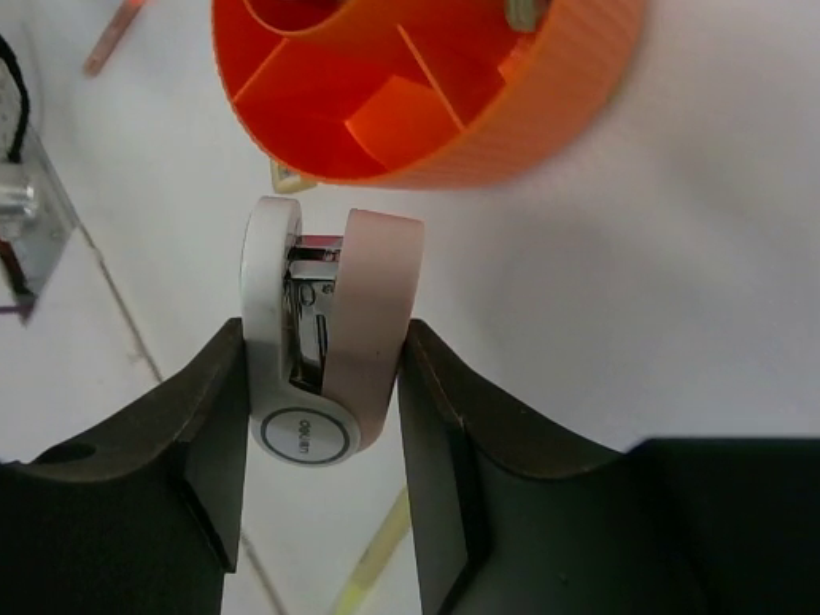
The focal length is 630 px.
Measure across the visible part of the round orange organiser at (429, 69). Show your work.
Physical size ≈ 15.6 cm
Edges: (213, 21), (641, 21)
Apparent size = 641 − 213 = 428 px
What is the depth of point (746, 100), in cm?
21.4
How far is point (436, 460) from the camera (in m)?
0.091
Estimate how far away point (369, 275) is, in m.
0.118
